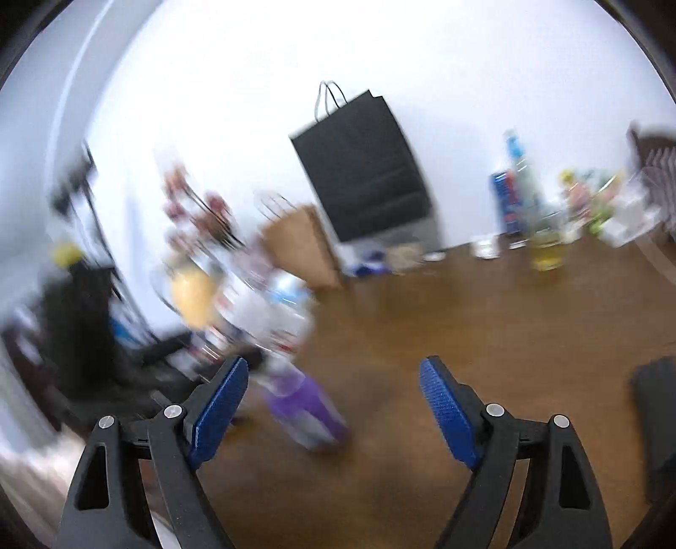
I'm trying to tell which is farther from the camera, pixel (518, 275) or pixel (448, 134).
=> pixel (448, 134)
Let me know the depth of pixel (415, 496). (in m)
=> approximately 0.171 meters
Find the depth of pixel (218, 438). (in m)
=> approximately 0.074 meters
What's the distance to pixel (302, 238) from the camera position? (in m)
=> approximately 0.777 meters
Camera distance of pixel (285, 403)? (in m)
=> approximately 0.249 meters
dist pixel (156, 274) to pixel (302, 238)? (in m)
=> approximately 1.116 meters
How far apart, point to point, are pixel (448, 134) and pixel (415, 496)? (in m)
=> approximately 0.728 meters
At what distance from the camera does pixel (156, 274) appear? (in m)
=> approximately 1.309 meters
